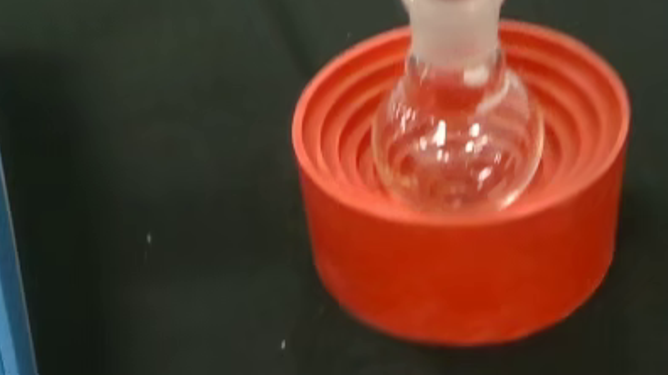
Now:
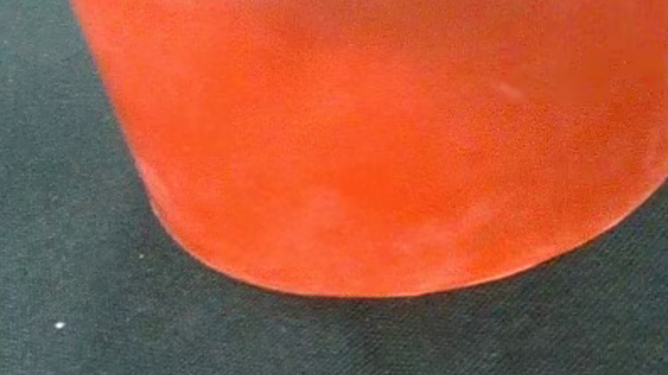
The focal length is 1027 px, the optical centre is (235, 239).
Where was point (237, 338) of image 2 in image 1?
[381, 360]
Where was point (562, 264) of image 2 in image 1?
[540, 335]
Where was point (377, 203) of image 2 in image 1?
[458, 306]
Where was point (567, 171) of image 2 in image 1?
[547, 295]
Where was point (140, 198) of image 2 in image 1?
[315, 270]
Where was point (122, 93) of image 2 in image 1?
[331, 236]
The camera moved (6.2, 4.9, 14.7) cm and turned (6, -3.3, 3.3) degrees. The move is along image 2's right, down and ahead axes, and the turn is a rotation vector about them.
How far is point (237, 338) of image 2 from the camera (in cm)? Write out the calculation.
Same point in image 1: (381, 360)
Lens distortion: small
With the camera's turn undone = (381, 360) rotated by (-6, 3.3, -3.3) degrees = (455, 462)
Shift in x = 455 - 237 = 218 px
Pixels from centre = 455 - 235 = 220 px
Depth = (focal length * move right - pixels from centre * move ahead) / shift = (1027 * 6.2 - 220 * 14.7) / 218 = (6367.4 - 3234) / 218 = 3133.4 / 218 = 14.4 cm
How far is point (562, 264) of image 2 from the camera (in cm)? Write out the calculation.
Same point in image 1: (540, 335)
Lens distortion: small
With the camera's turn undone = (540, 335) rotated by (-6, 3.3, -3.3) degrees = (619, 428)
Shift in y = 428 - 264 = 164 px
Pixels from centre = 428 - 239 = 189 px
Depth = (focal length * move down - pixels from centre * move ahead) / shift = (1027 * 4.9 - 189 * 14.7) / 164 = (5032.3 - 2778.3) / 164 = 2254 / 164 = 13.7 cm
